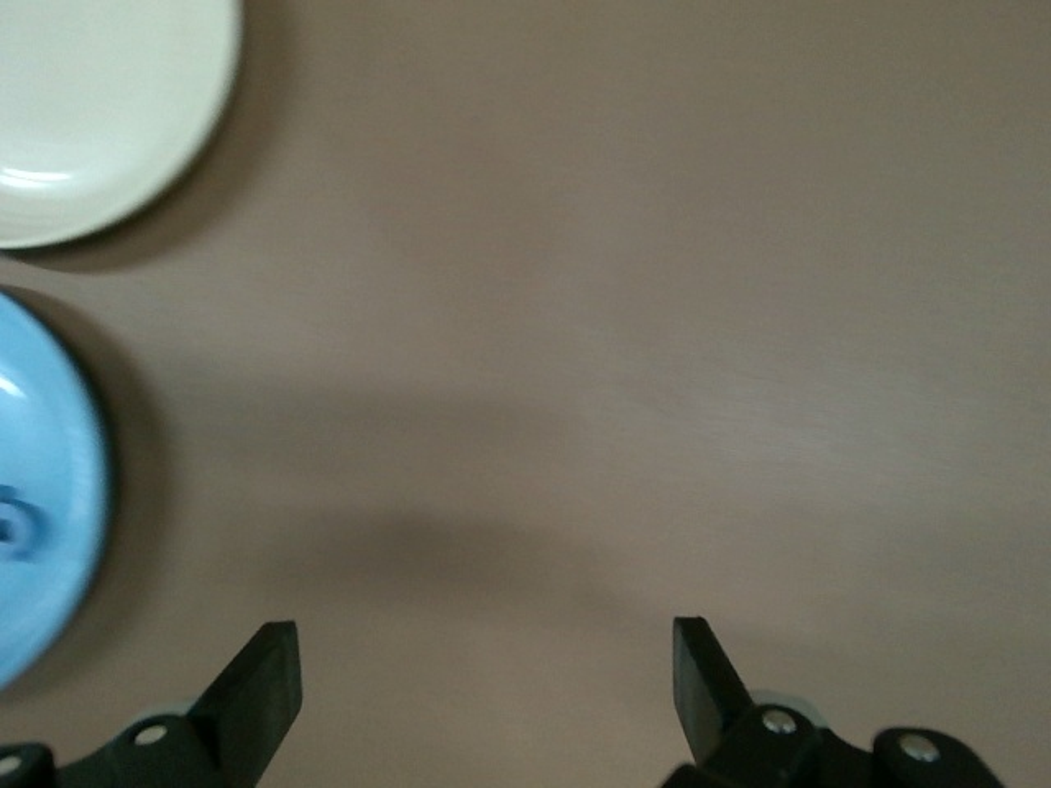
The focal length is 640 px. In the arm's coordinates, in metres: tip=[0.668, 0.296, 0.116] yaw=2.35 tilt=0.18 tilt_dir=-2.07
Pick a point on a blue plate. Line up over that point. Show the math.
Blue plate: pixel (51, 493)
Going straight down, the gripper lands at: (517, 543)
Error right in the image ≈ -0.209 m
Error up in the image ≈ 0.026 m
Image right, in the arm's axes = (cos(yaw), sin(yaw)) = (cos(2.35), sin(2.35)) = (-0.703, 0.711)
Image up, in the arm's axes = (-sin(yaw), cos(yaw)) = (-0.711, -0.703)
Move = error right × image right + error up × image up = -0.209 × (-0.703, 0.711) + 0.026 × (-0.711, -0.703) = (0.128, -0.167) m
New position = tip + move = (0.668, 0.296) + (0.128, -0.167) = (0.796, 0.129) m
Length of the move = √(0.128² + (-0.167)²) = 0.210 m
Already lined up (within 0.02 m)? 0.210 ≥ 0.02, so no
